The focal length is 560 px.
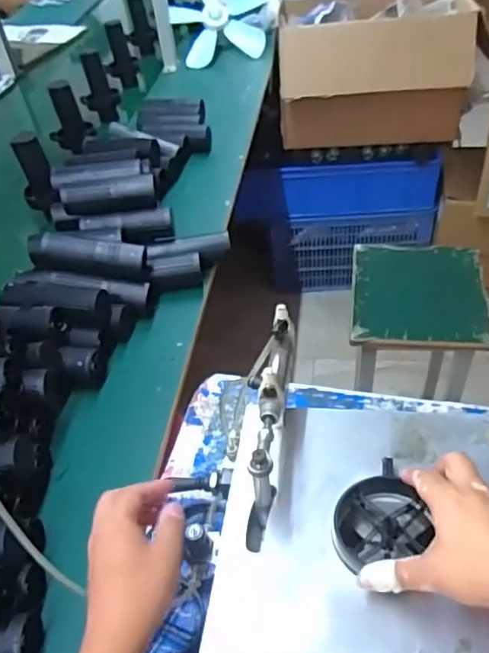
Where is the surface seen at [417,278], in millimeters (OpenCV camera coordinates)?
(347, -86, 1130)

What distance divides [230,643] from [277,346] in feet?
0.974

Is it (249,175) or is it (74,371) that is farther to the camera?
(249,175)

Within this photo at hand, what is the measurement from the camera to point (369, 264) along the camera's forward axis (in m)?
1.187

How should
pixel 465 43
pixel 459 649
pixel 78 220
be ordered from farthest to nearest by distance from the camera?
pixel 465 43
pixel 78 220
pixel 459 649

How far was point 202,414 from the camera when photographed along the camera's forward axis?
82.5 cm

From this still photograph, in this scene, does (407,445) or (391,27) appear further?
(391,27)

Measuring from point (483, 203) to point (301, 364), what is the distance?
76.5cm

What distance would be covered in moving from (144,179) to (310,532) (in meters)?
0.770

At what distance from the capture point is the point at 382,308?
1.083 metres

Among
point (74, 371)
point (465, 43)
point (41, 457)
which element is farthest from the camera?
point (465, 43)

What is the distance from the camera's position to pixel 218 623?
0.425 m

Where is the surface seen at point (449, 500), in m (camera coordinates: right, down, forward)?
(0.157, 0.133, 0.401)

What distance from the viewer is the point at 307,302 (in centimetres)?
221.3

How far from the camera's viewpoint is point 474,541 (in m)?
0.369

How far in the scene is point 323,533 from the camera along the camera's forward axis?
1.551 ft

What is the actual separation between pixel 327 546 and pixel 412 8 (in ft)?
6.626

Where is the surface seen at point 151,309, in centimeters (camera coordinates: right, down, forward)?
(-15.7, -2.1, 99.1)

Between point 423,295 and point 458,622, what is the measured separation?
770mm

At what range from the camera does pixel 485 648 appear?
38.1 centimetres

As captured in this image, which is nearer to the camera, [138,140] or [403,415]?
[403,415]

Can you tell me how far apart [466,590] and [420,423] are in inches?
8.75

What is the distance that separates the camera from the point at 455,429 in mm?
552
